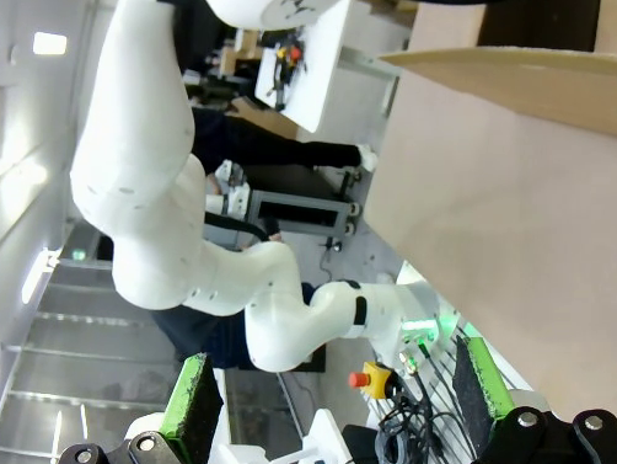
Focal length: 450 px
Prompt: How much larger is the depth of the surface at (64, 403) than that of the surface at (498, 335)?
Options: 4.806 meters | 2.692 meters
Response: 2.692 meters

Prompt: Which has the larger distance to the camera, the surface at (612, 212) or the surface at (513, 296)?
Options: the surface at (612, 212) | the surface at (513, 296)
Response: the surface at (513, 296)

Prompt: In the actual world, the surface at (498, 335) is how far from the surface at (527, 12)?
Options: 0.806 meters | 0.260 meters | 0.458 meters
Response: 0.458 meters

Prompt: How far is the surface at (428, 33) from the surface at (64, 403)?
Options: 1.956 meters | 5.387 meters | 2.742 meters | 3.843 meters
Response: 3.843 meters

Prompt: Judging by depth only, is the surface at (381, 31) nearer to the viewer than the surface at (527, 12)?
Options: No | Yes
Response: No

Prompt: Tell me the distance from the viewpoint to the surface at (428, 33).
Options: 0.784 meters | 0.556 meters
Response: 0.784 meters

